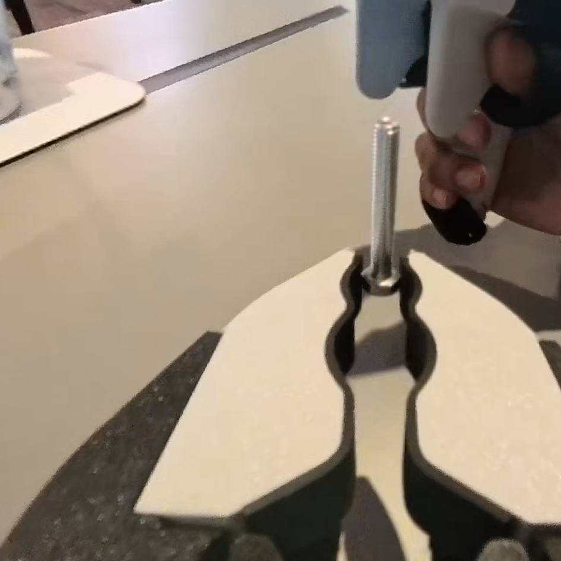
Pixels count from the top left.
the spot at pixel (445, 386) distance from lens - 7.9 centimeters
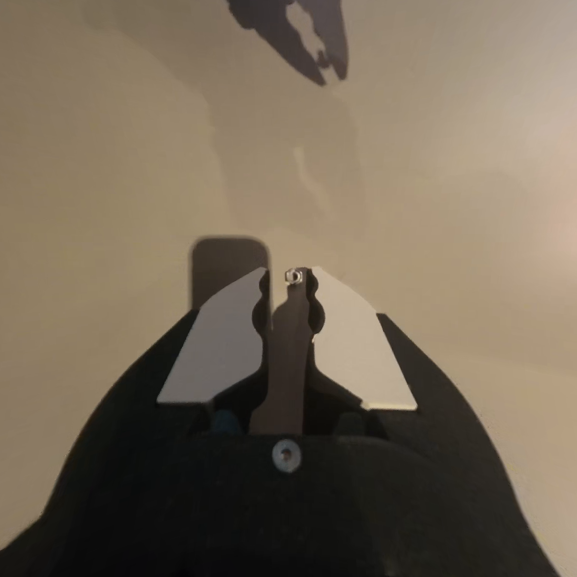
the small silver hexagonal steel nut at (293, 276) distance from lens - 15.5 centimeters
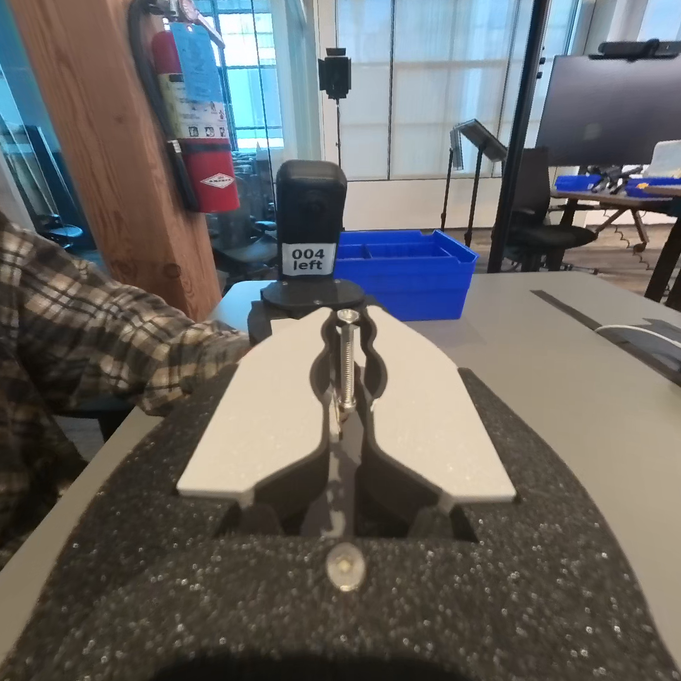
the thick wooden post at (80, 111) distance from lens - 58.8 centimeters
